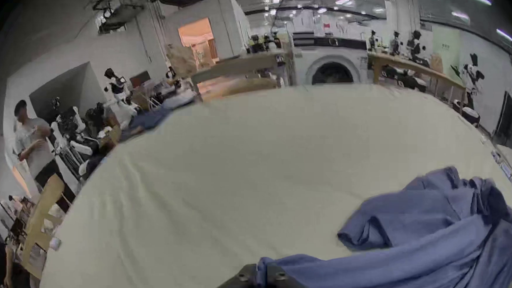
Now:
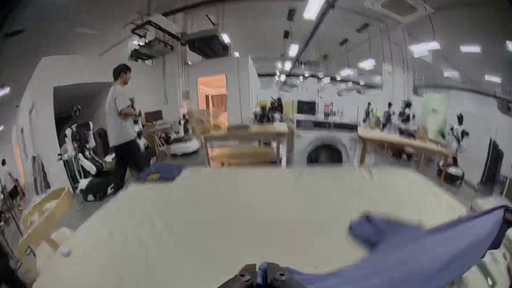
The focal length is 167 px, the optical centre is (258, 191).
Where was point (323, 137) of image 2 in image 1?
[327, 56]
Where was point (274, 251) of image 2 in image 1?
[286, 180]
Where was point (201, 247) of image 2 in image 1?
[182, 191]
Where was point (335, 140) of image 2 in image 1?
[342, 58]
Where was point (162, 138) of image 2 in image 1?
[153, 97]
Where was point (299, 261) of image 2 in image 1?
[326, 191]
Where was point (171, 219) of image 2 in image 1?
[151, 165]
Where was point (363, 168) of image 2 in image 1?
[380, 86]
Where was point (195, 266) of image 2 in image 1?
[174, 219]
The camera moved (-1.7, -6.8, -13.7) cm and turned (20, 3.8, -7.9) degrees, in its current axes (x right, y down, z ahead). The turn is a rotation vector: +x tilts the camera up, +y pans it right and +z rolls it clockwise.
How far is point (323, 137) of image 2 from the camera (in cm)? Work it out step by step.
In image 1: (327, 56)
Lens distortion: too large to triangulate
Estimated depth ≈ 127.9 cm
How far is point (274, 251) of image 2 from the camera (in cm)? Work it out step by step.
In image 1: (286, 180)
Lens distortion: small
Without the rotation = (286, 180) rotated by (-20, -3.8, 7.9) degrees = (273, 243)
Disparity in y = 243 - 251 = -8 px, too small to triangulate
Estimated depth ≈ 39.9 cm
